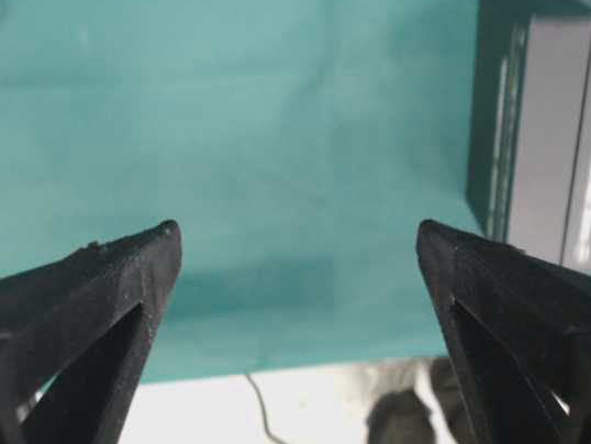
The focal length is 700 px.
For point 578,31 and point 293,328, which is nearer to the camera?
point 578,31

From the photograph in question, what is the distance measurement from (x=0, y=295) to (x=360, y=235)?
0.37m

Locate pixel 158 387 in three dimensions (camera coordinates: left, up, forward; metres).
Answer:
(0.103, -0.125, 0.527)

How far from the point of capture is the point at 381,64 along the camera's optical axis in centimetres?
41.4

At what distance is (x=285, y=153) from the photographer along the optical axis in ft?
1.44

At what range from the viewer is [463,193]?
1.518 ft

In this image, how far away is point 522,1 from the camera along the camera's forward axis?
0.36m

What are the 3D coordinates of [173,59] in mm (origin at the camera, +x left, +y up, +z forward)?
(71, 94, 402)

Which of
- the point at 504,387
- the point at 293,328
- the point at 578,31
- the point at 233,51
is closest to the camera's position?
the point at 504,387

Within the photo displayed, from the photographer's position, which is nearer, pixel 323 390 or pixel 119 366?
pixel 119 366

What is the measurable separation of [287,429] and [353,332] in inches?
4.16

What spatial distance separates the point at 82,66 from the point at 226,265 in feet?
0.53

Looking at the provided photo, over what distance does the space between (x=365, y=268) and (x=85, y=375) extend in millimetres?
364

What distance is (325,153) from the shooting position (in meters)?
0.44

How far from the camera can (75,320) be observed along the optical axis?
0.11 meters

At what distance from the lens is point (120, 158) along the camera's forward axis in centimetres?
43.1

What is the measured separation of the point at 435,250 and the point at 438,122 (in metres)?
0.30

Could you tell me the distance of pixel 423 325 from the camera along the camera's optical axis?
0.51m

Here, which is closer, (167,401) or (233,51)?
(233,51)

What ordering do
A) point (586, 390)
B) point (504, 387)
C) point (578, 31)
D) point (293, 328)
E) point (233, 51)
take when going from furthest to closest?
1. point (293, 328)
2. point (233, 51)
3. point (578, 31)
4. point (504, 387)
5. point (586, 390)

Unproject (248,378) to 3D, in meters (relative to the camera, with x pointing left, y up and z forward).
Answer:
(0.035, -0.118, 0.528)

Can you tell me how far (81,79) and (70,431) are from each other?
315 millimetres

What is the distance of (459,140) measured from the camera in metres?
0.44
